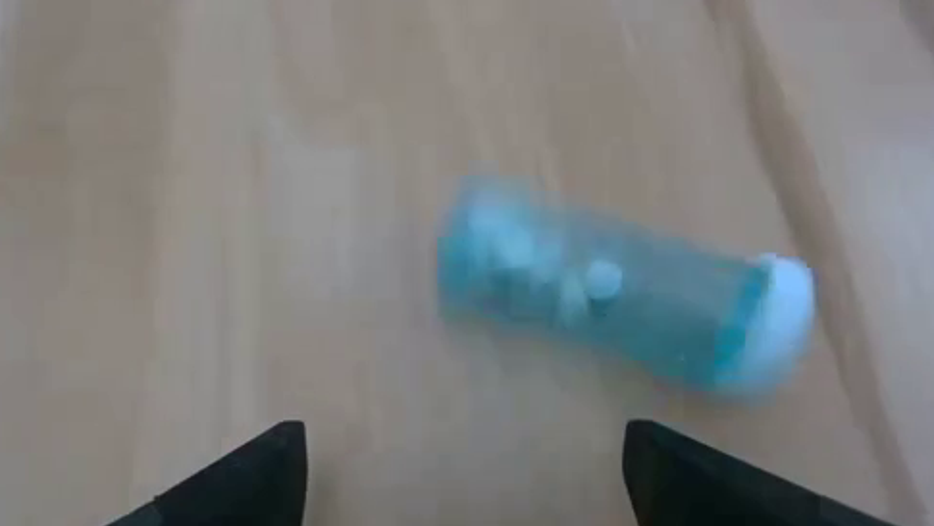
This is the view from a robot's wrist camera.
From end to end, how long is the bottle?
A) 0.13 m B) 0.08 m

B) 0.08 m

